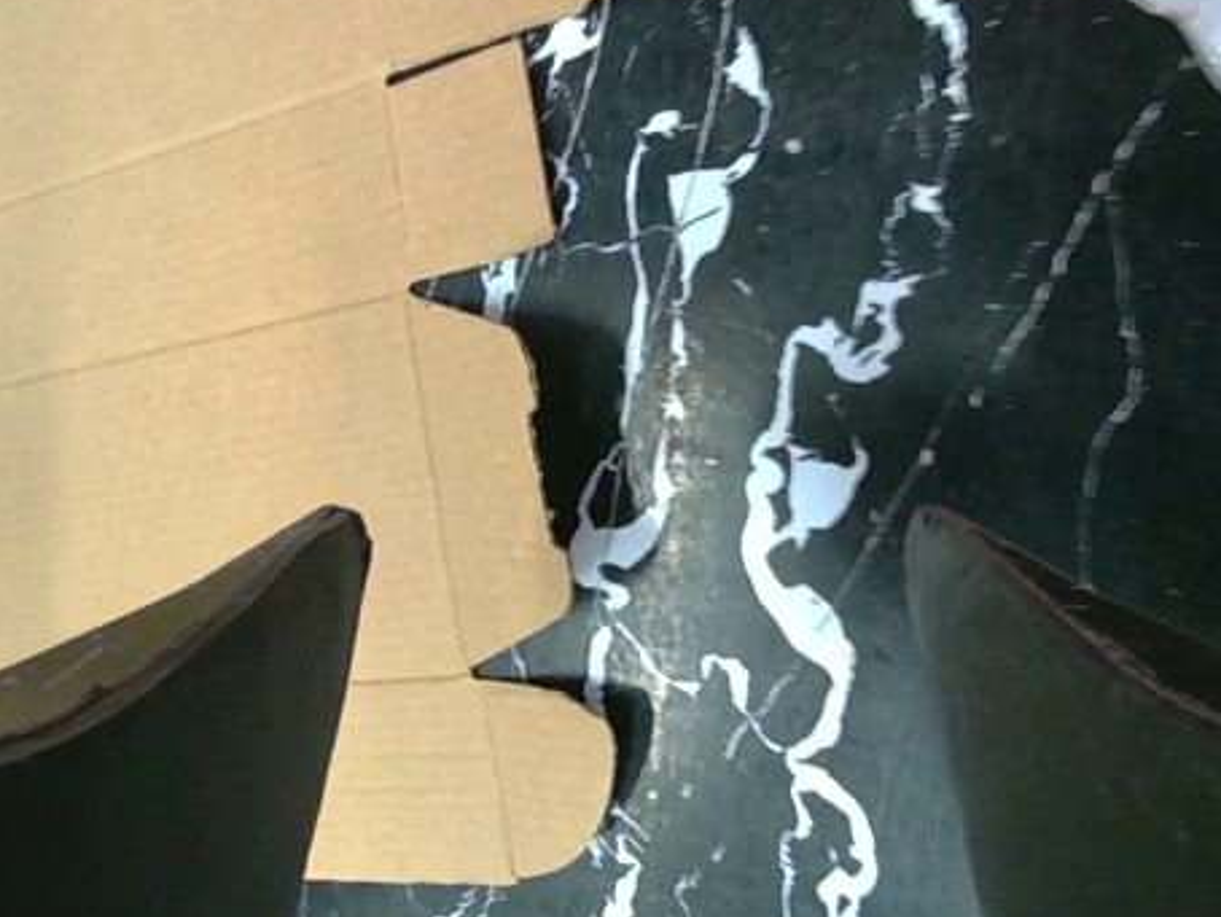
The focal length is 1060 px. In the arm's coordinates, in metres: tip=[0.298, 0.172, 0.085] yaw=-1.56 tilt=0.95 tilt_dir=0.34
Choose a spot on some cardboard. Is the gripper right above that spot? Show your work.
Cardboard: pixel (165, 68)
Spot straight below the gripper: (788, 496)
Offset right in the picture ≈ -0.162 m
Offset up in the picture ≈ 0.108 m
Picture right, in the arm's axes = (cos(yaw), sin(yaw)) = (cos(-1.56), sin(-1.56)) = (0.011, -1.000)
Picture up, in the arm's axes = (-sin(yaw), cos(yaw)) = (1.000, 0.011)
Move = offset right × picture right + offset up × picture up = -0.162 × (0.011, -1.000) + 0.108 × (1.000, 0.011) = (0.106, 0.163) m
Goal = tip + move = (0.298, 0.172) + (0.106, 0.163) = (0.404, 0.335) m
Distance to move = √(0.106² + 0.163²) = 0.194 m
Lined up (within 0.02 m)? 0.194 ≥ 0.02, so no
